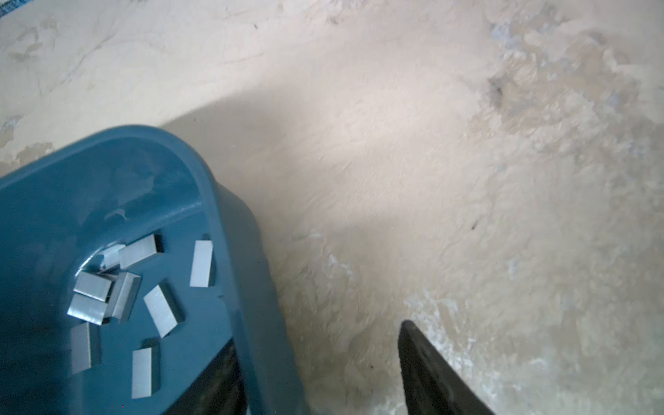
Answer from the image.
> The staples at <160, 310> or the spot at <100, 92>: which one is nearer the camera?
the staples at <160, 310>
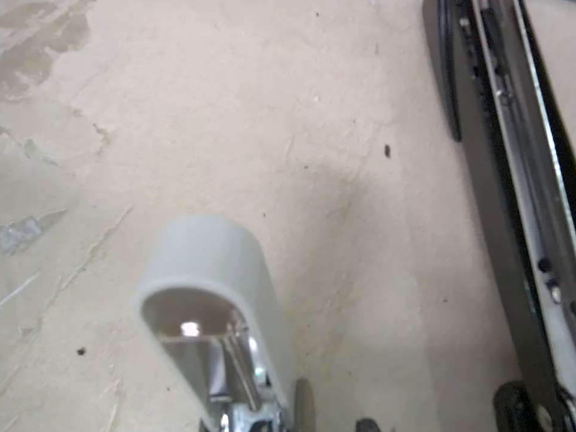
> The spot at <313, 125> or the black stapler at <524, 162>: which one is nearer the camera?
the black stapler at <524, 162>
